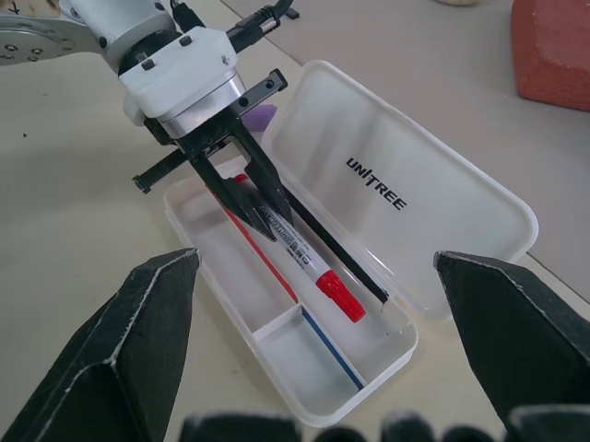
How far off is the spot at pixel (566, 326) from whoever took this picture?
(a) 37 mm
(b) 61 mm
b
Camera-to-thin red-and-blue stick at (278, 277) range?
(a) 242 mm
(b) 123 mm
a
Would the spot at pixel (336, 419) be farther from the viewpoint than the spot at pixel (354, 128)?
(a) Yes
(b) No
b
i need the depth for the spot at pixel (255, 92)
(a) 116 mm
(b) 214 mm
b
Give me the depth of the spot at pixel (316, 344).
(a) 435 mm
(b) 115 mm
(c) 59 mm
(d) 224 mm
d
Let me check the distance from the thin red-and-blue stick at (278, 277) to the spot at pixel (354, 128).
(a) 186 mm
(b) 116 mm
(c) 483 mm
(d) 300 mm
b
